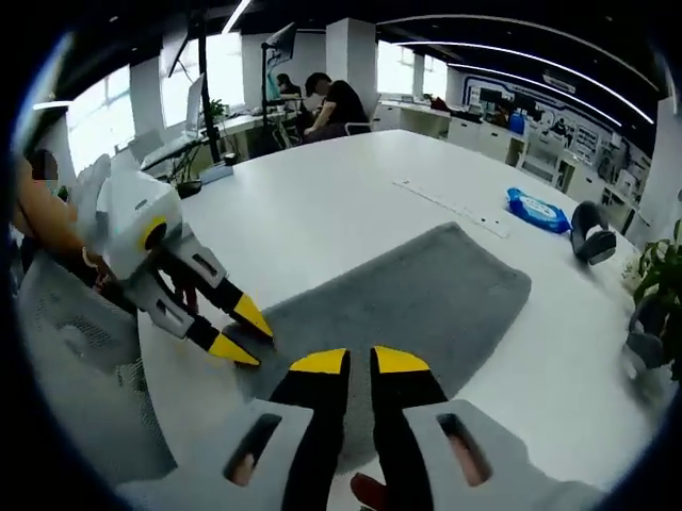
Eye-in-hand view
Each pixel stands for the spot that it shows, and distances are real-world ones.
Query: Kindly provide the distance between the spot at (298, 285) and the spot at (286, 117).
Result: 2.26 metres
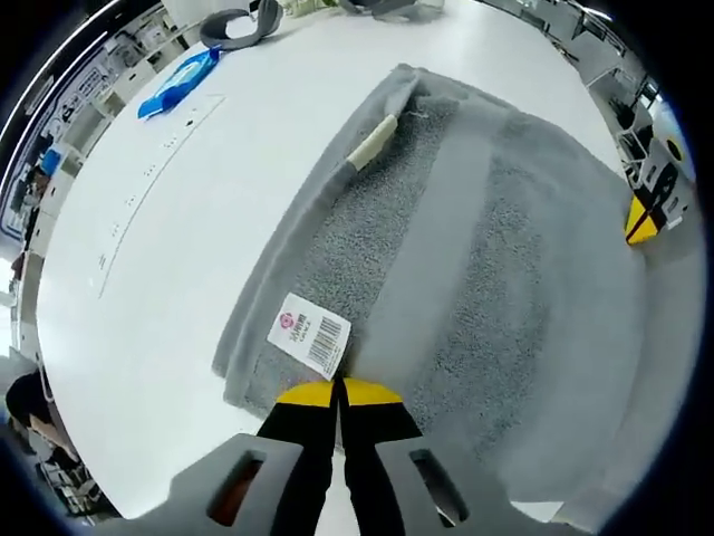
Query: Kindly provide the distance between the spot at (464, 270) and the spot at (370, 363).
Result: 0.07 metres
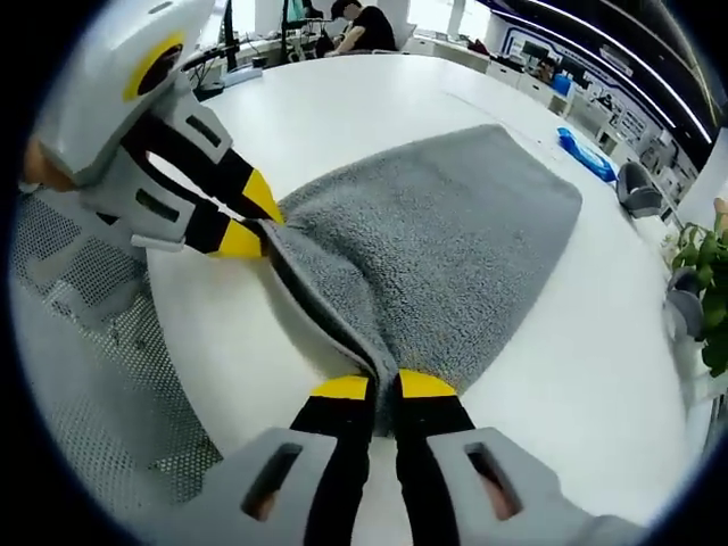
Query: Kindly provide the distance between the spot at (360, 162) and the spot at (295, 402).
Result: 0.19 metres
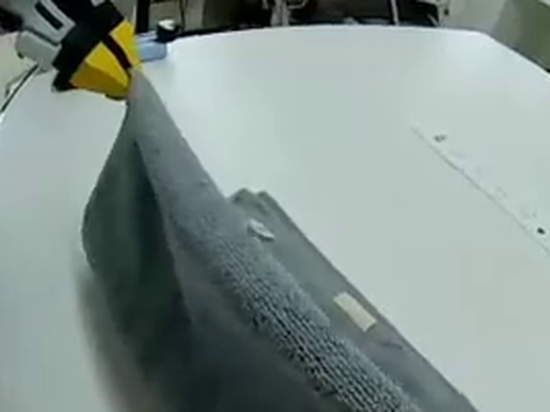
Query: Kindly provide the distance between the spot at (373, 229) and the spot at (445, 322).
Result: 0.12 metres
